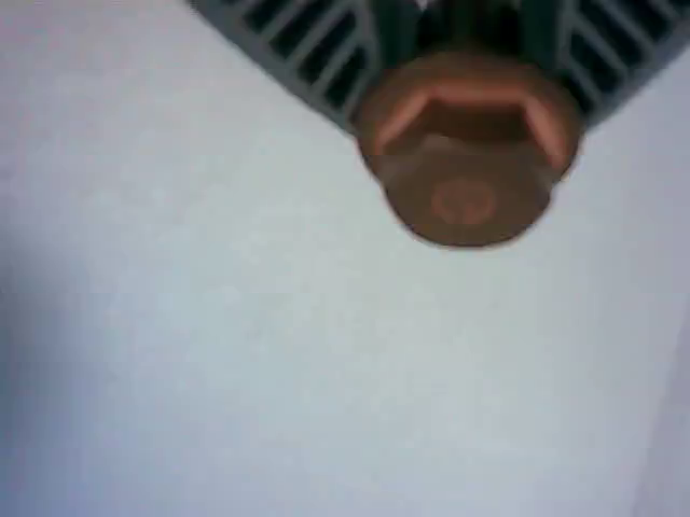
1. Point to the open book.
I don't see any open book in this image.
2. Give the pixel coordinates of a white sheet.
(216, 357)
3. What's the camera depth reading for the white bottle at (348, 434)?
I can't answer that: there isn't a white bottle in the photo.
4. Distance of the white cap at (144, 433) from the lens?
I can't answer that: there isn't a white cap in the photo.
